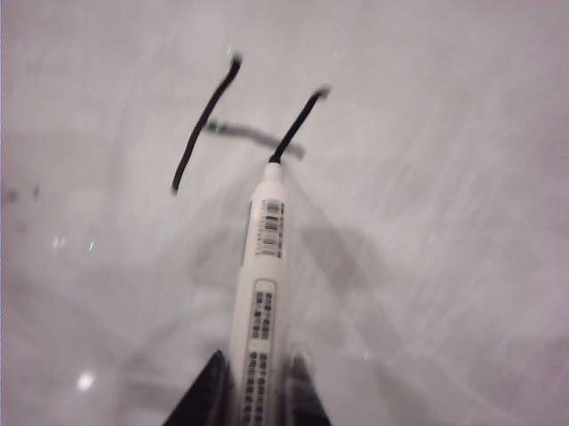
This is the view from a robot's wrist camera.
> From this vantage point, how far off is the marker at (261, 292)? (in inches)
4.3 inches
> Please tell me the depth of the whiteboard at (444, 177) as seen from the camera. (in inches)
5.9 inches
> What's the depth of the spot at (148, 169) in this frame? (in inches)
6.8 inches
